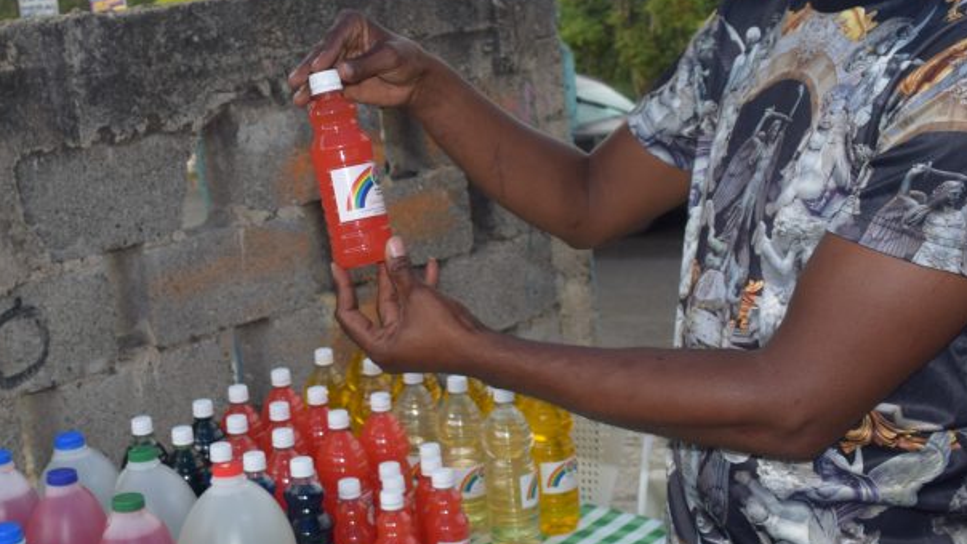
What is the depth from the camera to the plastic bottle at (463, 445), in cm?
314.5
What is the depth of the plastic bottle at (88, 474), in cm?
275.4
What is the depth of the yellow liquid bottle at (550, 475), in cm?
313.7
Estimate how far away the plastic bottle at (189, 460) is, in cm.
282.6
